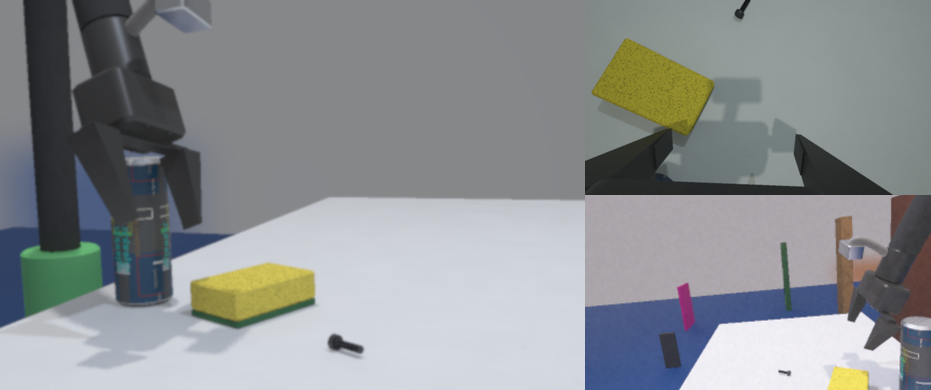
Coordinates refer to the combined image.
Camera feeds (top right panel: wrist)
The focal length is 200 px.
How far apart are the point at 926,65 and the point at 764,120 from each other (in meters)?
0.27

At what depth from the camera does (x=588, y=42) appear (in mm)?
213

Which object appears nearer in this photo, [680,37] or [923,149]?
[680,37]

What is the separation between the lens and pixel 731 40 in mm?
246

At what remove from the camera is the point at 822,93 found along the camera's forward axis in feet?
0.87

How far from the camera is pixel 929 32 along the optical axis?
0.31 metres

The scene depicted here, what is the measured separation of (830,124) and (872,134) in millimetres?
65

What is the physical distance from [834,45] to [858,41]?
0.04 meters

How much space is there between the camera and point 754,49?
25.1 centimetres

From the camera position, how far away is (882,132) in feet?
0.92

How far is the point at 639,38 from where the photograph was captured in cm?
22.4

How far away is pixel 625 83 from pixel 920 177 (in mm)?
391

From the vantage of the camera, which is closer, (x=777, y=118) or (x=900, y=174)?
(x=777, y=118)

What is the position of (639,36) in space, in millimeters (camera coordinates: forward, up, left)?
(224, 67, 132)

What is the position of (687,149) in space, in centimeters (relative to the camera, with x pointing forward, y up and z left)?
(22.5, -5.8, 7.9)

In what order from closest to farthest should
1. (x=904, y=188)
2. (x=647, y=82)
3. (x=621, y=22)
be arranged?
(x=647, y=82), (x=621, y=22), (x=904, y=188)

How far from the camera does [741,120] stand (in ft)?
0.79
